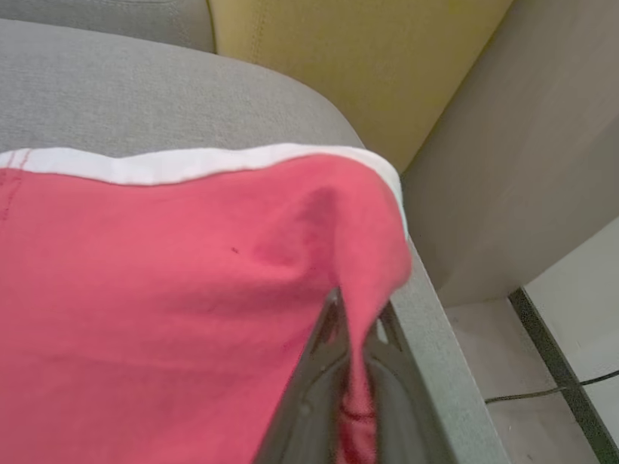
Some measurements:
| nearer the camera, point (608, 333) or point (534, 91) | Point (534, 91) |
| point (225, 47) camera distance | 46.5 cm |
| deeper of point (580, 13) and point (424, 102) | Point (424, 102) |
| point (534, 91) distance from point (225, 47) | 36.5 cm |
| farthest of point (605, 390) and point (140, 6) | Point (605, 390) |
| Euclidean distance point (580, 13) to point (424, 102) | 18.9 cm |
